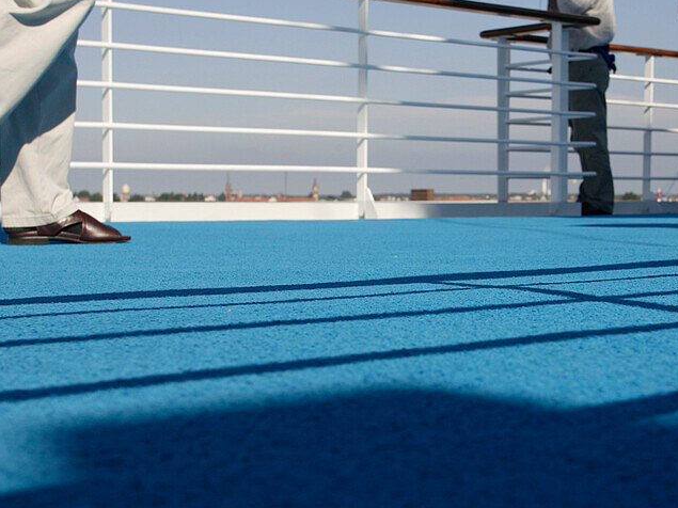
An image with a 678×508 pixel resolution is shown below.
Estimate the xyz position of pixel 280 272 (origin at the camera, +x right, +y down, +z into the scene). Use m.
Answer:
(-0.09, 0.03, 1.55)

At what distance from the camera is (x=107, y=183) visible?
3127 mm

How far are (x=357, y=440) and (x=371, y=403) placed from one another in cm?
9

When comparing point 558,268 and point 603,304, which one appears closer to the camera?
point 603,304

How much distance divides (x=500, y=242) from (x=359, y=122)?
1394mm

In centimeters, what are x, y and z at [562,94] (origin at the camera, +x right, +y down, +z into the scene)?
(100, -71, 426)

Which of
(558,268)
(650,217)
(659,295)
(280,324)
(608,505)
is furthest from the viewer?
(650,217)

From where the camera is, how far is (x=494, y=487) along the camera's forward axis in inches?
18.6

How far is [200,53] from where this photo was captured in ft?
10.8

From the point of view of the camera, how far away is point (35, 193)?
6.59ft

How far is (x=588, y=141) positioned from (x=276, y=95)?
5.25ft

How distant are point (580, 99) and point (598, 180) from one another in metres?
0.40

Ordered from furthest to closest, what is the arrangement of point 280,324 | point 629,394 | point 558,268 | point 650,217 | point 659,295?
point 650,217
point 558,268
point 659,295
point 280,324
point 629,394

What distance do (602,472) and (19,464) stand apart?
0.30 m

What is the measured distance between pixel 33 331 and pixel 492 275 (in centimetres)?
75

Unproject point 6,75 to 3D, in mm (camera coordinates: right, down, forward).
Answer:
(-576, -311, 1764)

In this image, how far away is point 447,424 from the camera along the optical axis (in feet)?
1.95

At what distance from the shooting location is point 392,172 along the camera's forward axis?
361 centimetres

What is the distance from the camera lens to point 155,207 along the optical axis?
318 centimetres

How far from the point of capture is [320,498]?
0.46m

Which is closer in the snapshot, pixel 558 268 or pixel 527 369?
pixel 527 369

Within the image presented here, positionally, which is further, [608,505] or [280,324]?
[280,324]

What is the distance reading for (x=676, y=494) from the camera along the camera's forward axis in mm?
453
